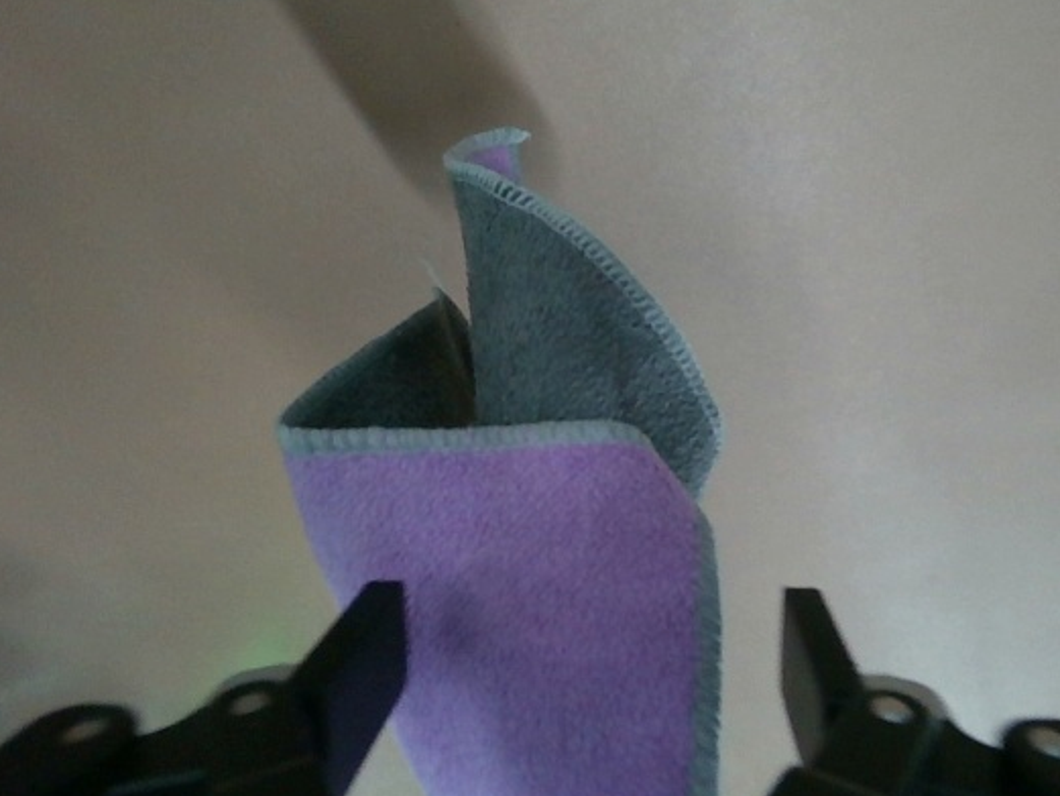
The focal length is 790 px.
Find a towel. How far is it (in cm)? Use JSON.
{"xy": [507, 463], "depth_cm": 15.2}
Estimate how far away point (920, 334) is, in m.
0.435
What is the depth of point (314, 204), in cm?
34.4
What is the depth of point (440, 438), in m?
0.155
